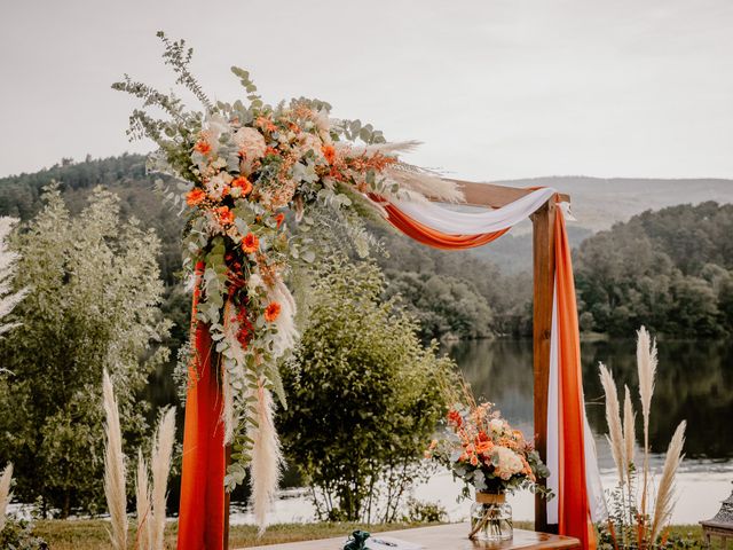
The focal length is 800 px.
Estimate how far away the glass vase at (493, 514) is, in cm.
402.3
